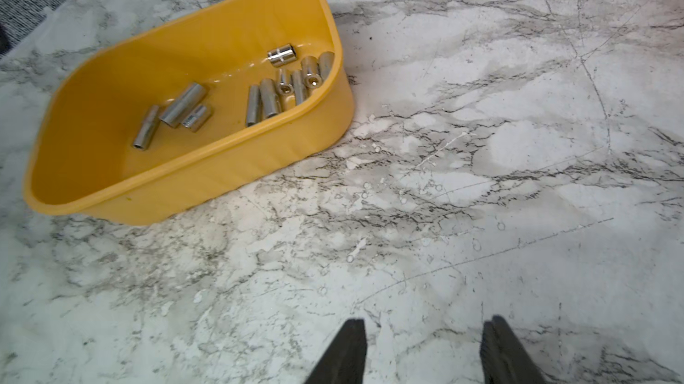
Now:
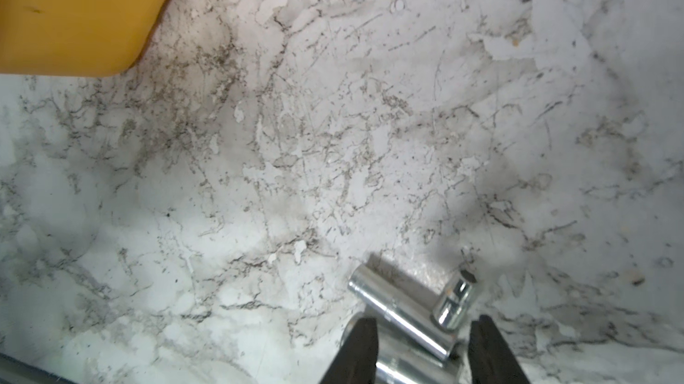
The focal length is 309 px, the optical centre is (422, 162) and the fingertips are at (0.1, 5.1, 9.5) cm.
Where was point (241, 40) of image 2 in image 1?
[230, 253]
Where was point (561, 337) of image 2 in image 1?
out of view
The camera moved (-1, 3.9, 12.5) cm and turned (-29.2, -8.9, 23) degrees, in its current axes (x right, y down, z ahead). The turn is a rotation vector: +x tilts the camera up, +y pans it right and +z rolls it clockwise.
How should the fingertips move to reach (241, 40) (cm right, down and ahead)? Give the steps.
Same point in image 1: (230, 253)
Lens distortion: small, but non-square pixels can throw off triangulation
Depth: about 15.4 cm
Right of the camera: about -9.1 cm
Down from the camera: about -5.7 cm
Offset = (right, down, depth) - fingertips = (-9.1, -5.7, 15.4) - (0.1, 5.1, 9.5) = (-9.2, -10.8, 5.9) cm
Would closing now pinch that exact spot? no
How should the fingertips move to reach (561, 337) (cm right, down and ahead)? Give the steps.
Same point in image 1: out of view, so can't triangulate
Depth: about 10.9 cm
Right of the camera: about 4.9 cm
Down from the camera: about 5.8 cm
Offset = (right, down, depth) - fingertips = (4.9, 5.8, 10.9) - (0.1, 5.1, 9.5) = (4.8, 0.7, 1.4) cm
Would closing now pinch that exact spot? maybe
